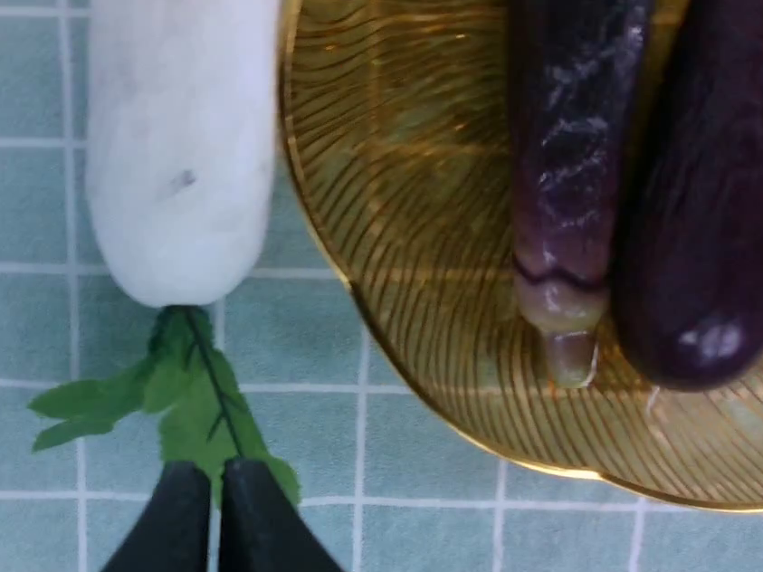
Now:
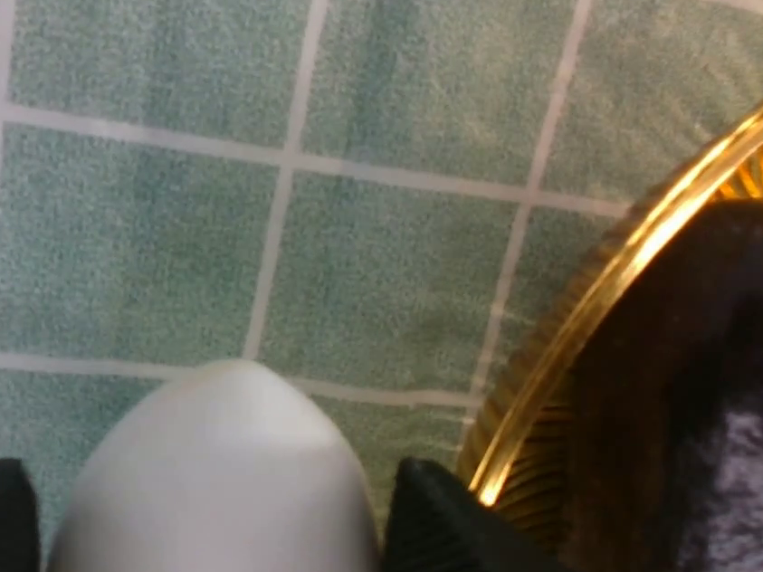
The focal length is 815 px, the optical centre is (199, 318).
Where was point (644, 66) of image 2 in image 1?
out of view
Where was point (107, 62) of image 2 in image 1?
out of view
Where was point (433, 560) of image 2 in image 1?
on the gripper
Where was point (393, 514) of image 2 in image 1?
on the gripper
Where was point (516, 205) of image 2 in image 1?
out of view
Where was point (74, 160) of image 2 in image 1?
out of view
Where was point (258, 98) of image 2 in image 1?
out of view
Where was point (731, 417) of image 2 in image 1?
out of view
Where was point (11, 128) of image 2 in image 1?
out of view
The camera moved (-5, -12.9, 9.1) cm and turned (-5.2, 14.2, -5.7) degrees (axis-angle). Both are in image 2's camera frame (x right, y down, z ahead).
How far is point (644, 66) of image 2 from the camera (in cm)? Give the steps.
Same point in image 1: out of view, so can't triangulate
Depth ≈ 15.0 cm
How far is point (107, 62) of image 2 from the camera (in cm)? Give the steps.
Same point in image 1: out of view, so can't triangulate
Depth ≈ 13.0 cm
